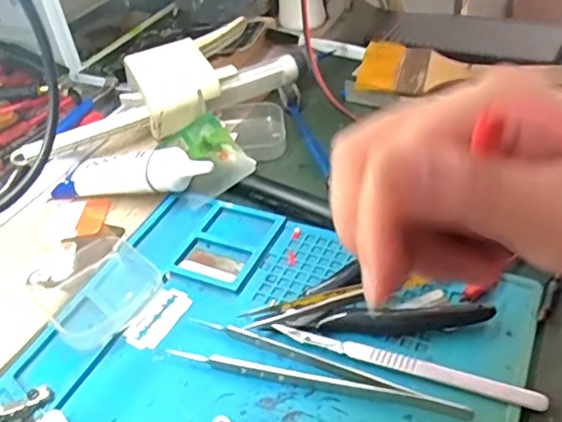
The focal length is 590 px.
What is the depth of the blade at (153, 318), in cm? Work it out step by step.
Edge pixels: (183, 292), (133, 347)
Actual span across the view ≈ 4.2 cm
Span in the image = sqrt((183 - 133)^2 + (347 - 292)^2) = 74 px
Distance from the camera = focal length * actual span / span in the image = 590 * 4.2 / 74 = 33.5 cm
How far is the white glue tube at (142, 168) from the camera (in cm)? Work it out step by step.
Edge pixels: (71, 175), (213, 168)
Actual span across the view ≈ 10.2 cm
Span in the image = sqrt((213 - 71)^2 + (175 - 168)^2) = 142 px
Distance from the camera = focal length * actual span / span in the image = 590 * 10.2 / 142 = 42.4 cm
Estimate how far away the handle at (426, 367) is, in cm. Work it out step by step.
Edge pixels: (272, 327), (548, 404)
Actual span across the view ≈ 14.3 cm
Span in the image = sqrt((548 - 272)^2 + (404 - 327)^2) = 287 px
Distance from the camera = focal length * actual span / span in the image = 590 * 14.3 / 287 = 29.4 cm
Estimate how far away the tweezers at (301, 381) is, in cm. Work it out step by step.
Edge pixels: (166, 350), (473, 412)
Actual span across the view ≈ 15.7 cm
Span in the image = sqrt((473 - 166)^2 + (412 - 350)^2) = 313 px
Distance from the camera = focal length * actual span / span in the image = 590 * 15.7 / 313 = 29.6 cm
